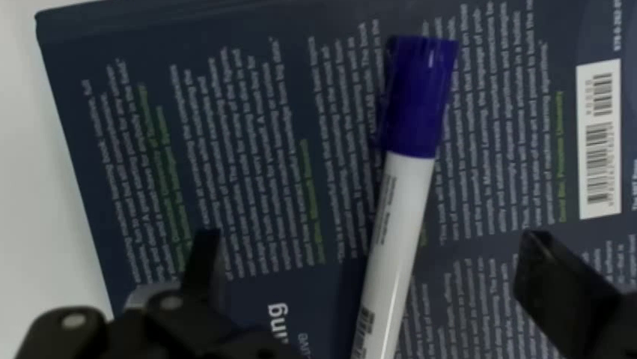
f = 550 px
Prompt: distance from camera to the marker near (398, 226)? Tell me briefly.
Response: Maybe 18.2 cm.

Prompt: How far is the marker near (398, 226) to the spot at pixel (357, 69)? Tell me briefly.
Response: Approximately 5.3 cm.

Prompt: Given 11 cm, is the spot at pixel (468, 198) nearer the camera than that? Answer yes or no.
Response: No

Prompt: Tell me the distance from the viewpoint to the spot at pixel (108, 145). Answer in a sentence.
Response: The spot at pixel (108, 145) sits about 17.8 cm away.

